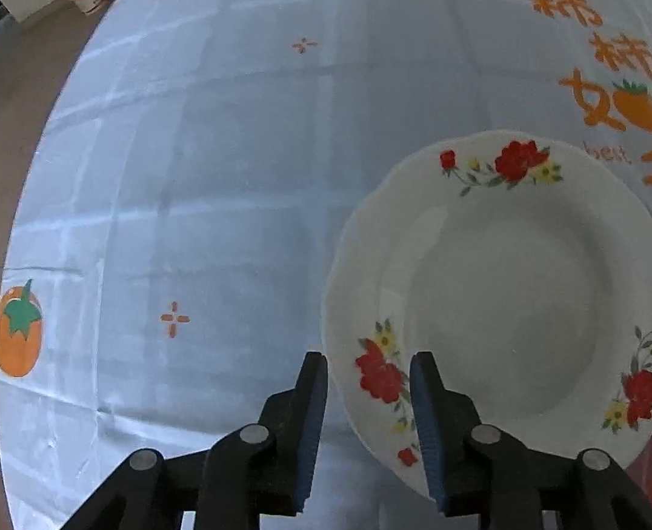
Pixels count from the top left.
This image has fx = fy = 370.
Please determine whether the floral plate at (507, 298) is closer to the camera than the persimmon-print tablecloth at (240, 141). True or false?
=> True.
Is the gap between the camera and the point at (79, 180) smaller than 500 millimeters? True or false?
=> True.
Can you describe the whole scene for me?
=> A white plate decorated with red and yellow flowers sits on a pale, creased tablecloth printed with orange fruit and lettering. The two dark jaws of a gripper reach in from the bottom, with one of them over the plate's edge. A strip of brown surface shows at the left.
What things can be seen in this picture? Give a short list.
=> Flowered plate, printed tablecloth, black gripper jaws
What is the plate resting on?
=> The plate is resting on the pale printed tablecloth.
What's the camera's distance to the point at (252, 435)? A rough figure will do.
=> The depth is 77 millimeters.
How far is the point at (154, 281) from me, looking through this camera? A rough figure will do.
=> The camera is 218 millimeters from the point at (154, 281).
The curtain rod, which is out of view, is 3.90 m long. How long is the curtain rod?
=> 3.90 m
